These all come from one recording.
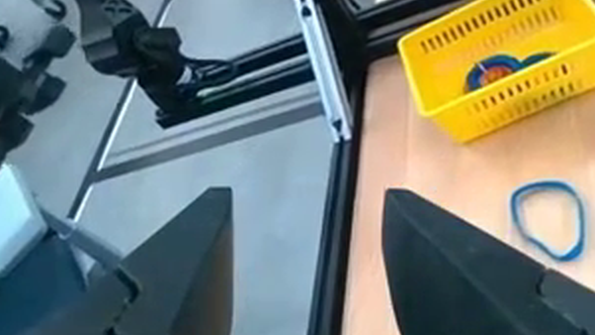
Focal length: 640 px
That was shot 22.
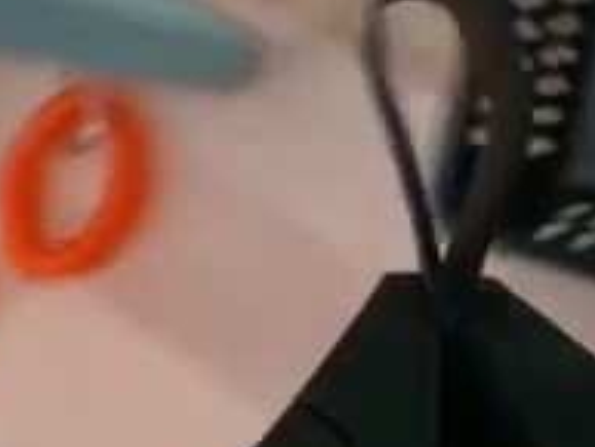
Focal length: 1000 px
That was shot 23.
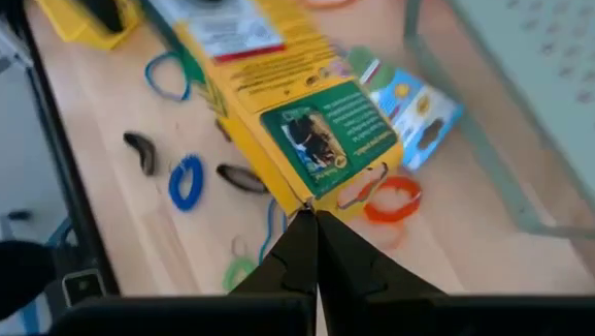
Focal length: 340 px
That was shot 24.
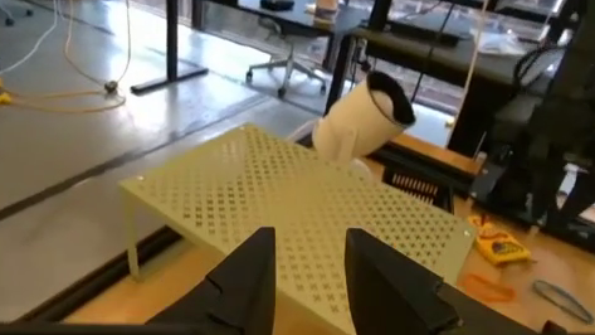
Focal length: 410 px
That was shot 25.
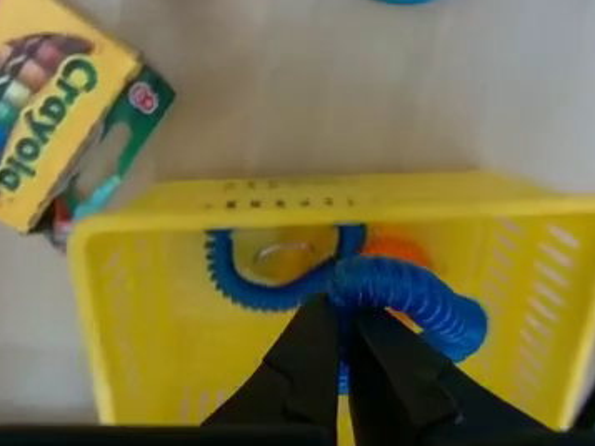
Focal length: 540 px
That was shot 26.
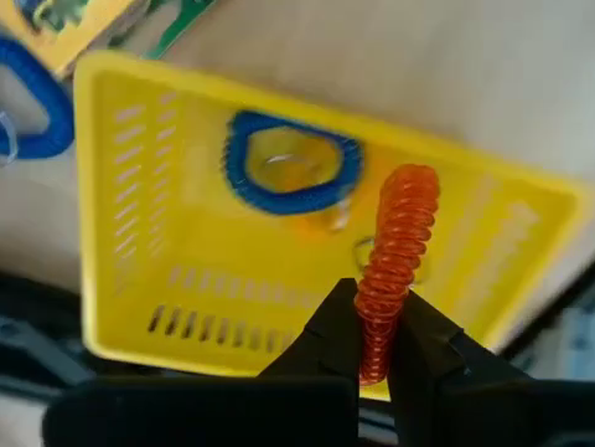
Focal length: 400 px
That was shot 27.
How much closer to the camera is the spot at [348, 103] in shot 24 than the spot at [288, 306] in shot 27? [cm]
6.5
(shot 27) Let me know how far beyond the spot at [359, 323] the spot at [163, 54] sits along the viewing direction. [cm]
7.5
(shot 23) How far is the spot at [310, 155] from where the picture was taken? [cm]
25.6
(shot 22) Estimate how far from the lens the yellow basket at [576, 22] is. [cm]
54.2
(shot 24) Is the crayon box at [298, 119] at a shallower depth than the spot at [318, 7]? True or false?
true
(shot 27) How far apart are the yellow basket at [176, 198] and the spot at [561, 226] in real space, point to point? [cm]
14.9
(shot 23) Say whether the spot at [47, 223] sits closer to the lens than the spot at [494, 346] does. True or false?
false
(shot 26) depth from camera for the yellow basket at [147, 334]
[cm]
17.9
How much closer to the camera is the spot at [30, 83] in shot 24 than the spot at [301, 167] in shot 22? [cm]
149.9
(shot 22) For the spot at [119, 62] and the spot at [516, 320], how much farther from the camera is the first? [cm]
65.8
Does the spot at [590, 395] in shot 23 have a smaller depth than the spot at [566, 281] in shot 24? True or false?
true
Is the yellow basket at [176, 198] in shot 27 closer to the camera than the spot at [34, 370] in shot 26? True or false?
true
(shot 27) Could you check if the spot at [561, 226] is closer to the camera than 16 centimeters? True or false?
true
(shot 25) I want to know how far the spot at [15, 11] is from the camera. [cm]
419.3
